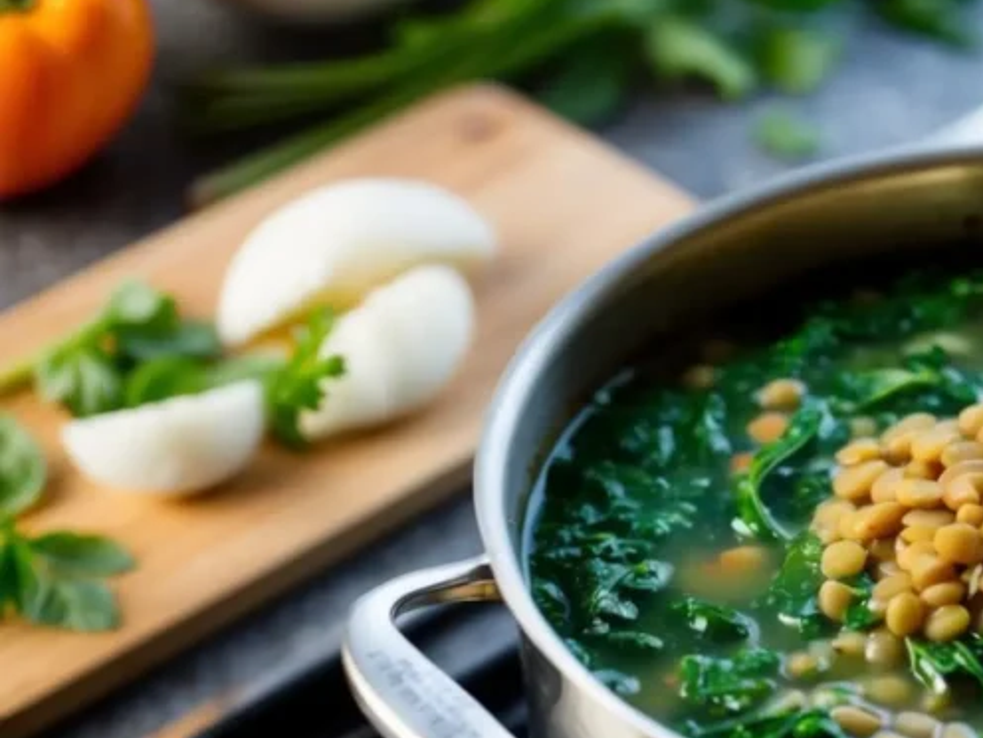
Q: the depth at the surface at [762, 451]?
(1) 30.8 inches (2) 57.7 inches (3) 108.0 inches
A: 1
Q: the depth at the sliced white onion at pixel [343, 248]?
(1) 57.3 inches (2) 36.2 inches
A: 2
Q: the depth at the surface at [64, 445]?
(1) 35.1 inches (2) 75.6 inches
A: 1
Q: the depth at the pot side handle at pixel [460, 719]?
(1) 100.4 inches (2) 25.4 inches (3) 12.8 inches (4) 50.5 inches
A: 2
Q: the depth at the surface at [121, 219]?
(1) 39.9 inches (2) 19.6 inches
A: 1
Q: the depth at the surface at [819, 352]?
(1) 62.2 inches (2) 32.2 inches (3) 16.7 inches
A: 2
